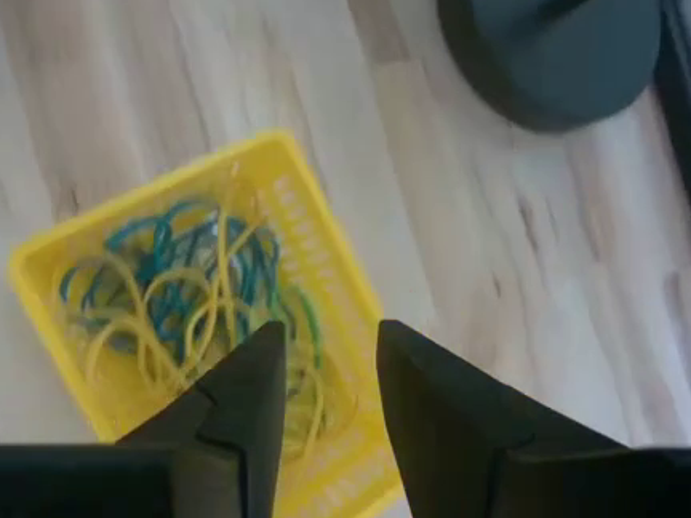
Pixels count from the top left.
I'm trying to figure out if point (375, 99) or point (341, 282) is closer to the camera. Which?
point (341, 282)
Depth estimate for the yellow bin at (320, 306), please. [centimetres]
24.2
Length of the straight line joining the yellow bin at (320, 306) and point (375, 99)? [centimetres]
12.4
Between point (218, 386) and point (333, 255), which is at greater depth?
point (333, 255)
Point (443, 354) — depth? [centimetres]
9.2
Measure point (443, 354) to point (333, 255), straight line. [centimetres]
12.7
